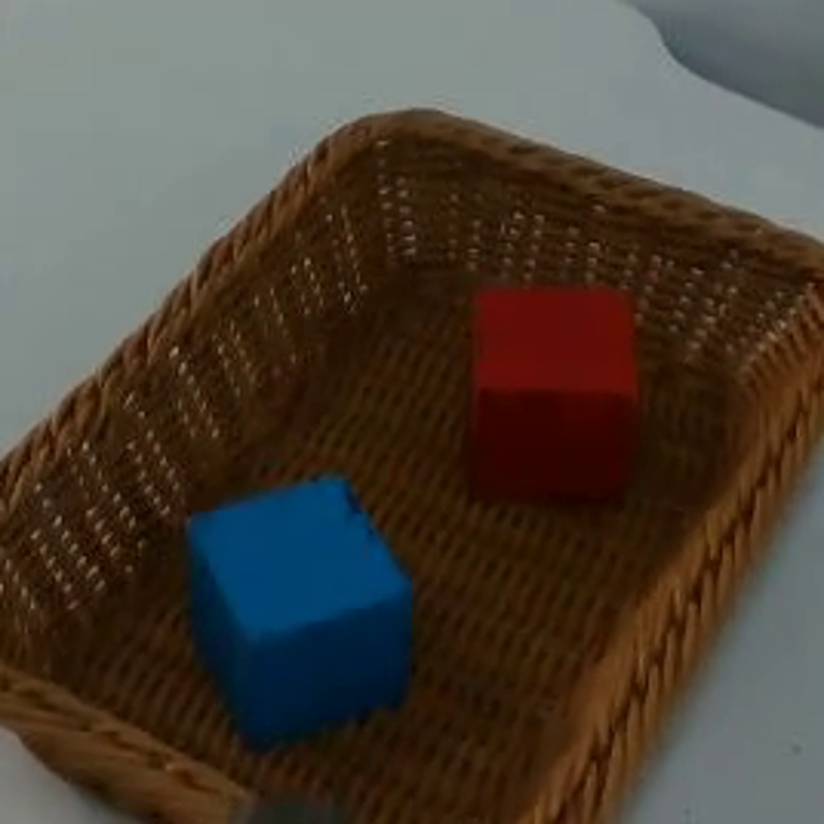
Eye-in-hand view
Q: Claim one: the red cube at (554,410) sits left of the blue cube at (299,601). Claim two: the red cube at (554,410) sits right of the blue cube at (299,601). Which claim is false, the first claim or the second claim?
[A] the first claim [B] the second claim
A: A
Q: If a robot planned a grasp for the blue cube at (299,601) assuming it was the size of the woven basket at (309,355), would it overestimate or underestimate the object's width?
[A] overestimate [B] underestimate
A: A
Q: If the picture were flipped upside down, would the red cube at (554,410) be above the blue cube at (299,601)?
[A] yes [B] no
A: B
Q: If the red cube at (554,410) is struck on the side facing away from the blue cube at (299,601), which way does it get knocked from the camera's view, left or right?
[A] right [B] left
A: B
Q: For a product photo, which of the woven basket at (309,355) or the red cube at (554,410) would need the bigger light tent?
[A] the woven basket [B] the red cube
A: A
